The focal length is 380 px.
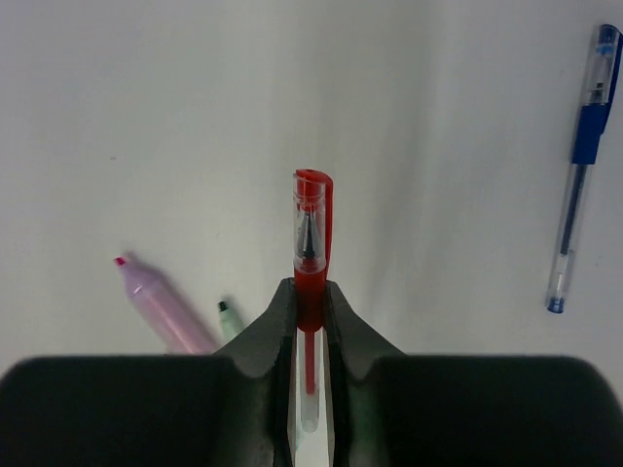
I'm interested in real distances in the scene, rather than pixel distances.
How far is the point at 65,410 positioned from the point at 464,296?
22.4cm

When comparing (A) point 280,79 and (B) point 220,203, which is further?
(B) point 220,203

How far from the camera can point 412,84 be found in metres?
0.20

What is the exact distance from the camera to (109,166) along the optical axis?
9.09 inches

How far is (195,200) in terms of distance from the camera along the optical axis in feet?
0.75

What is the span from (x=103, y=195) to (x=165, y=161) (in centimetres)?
4.8

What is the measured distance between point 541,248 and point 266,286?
0.532 ft

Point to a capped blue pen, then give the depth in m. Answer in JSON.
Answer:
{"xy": [582, 145], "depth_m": 0.194}

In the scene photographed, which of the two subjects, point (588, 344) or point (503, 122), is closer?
point (503, 122)

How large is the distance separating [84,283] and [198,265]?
0.08 m

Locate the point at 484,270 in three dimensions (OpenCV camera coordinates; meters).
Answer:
(0.098, 0.019, 0.220)

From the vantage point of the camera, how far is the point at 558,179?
0.667 feet

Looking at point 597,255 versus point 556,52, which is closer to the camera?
point 556,52

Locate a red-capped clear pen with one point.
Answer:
(311, 224)

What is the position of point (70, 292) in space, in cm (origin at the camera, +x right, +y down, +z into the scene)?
(-16.6, 3.7, 25.6)

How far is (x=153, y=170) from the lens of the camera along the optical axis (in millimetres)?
228

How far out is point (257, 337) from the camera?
0.09 m

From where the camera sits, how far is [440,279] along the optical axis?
224mm

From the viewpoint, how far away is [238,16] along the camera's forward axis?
20.2 centimetres
